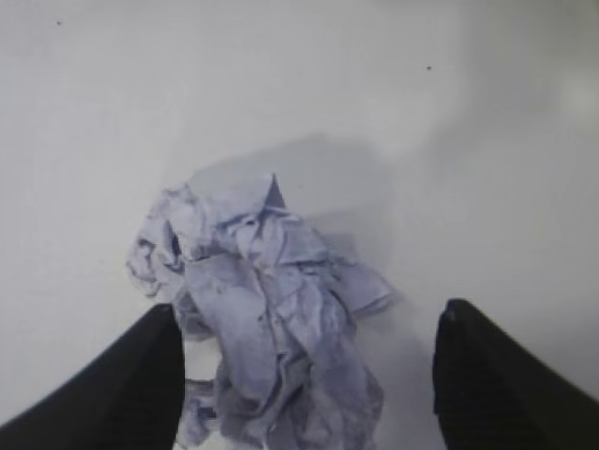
Q1. How long is a straight line from the fingertips to the waste paper seen at (x=264, y=331)? Tell me briefly.
A1. It measures 9 mm.

